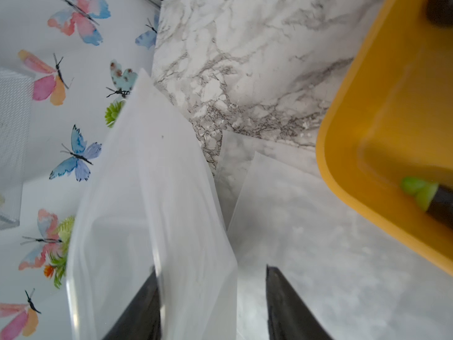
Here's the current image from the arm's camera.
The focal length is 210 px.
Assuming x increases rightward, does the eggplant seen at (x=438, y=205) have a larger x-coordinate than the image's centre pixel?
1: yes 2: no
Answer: 1
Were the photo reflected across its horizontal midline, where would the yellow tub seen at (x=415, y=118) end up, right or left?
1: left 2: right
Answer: 2
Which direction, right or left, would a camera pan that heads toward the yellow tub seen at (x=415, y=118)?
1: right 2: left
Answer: 1
